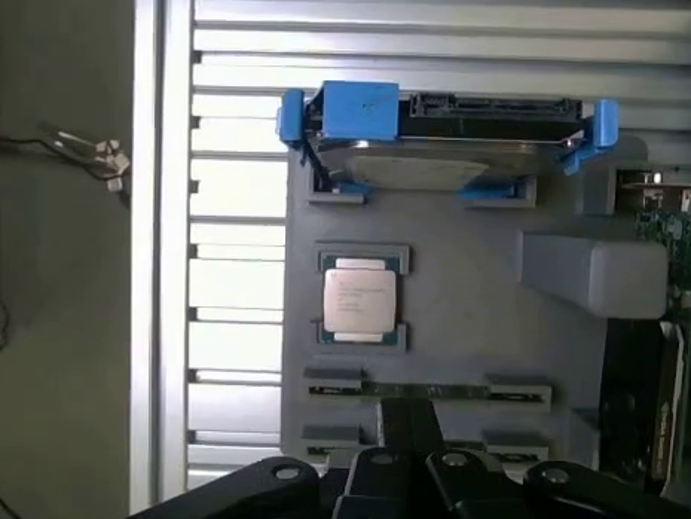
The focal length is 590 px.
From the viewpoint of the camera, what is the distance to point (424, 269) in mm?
354

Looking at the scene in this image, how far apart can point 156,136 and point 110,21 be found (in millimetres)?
934

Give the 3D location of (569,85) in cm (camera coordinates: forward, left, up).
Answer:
(35.1, -13.7, 10.6)

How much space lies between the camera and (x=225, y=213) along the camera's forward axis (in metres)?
0.367

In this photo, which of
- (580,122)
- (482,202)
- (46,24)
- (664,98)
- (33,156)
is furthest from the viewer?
(46,24)

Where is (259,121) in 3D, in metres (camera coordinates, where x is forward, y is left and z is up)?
(0.362, 0.053, 0.086)

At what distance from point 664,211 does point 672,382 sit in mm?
85

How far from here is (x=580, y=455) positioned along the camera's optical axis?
0.350 meters

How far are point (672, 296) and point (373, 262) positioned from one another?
0.158m

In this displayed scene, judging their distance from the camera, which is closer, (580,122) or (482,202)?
(580,122)

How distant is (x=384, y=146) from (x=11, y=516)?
1.396 m

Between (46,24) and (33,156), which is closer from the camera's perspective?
(33,156)

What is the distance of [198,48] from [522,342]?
0.269m

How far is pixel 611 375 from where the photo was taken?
0.324m

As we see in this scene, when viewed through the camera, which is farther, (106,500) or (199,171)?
(106,500)

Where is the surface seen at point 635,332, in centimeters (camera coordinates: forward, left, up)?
(30.2, -15.1, -3.8)

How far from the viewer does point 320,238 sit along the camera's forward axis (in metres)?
0.355

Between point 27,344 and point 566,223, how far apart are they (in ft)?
3.910

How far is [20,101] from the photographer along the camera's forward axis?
1163 millimetres

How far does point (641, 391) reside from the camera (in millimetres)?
296

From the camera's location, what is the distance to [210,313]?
37.2 cm

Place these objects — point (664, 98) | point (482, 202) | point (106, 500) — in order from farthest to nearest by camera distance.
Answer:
point (106, 500) > point (664, 98) > point (482, 202)

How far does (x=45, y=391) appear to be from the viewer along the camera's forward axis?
1221 mm
